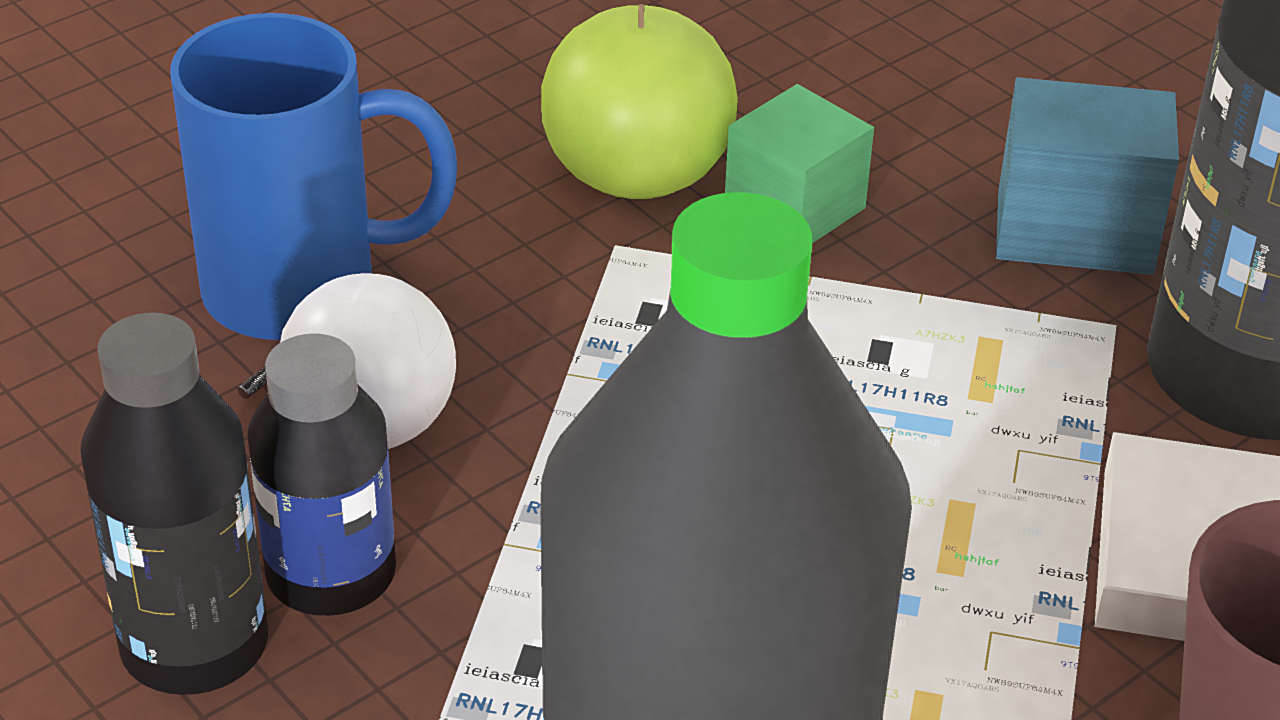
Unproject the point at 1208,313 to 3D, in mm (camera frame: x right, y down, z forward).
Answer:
(215, -18, 889)

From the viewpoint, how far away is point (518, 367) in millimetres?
934

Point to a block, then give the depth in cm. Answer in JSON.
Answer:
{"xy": [1087, 175], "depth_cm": 95.5}

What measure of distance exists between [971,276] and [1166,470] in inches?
5.83

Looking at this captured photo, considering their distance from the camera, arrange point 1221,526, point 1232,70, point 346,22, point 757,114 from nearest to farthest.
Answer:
1. point 1221,526
2. point 1232,70
3. point 757,114
4. point 346,22

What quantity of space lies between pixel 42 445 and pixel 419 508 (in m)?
0.149

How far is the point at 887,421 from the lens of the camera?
91.5 centimetres

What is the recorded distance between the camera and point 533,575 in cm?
85.1

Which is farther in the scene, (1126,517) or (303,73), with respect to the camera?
(303,73)

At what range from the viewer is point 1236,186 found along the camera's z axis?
85.0 centimetres

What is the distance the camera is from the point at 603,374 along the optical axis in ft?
3.056

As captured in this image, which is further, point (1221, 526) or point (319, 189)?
point (319, 189)

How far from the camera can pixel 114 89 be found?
42.00 inches

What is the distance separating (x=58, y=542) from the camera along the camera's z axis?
859 millimetres

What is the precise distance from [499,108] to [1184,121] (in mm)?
310

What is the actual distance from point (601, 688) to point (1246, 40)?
39.2 centimetres

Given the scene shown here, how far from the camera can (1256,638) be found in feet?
2.591

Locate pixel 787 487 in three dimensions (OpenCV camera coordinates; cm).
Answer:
(3.3, 2.8, 51.9)
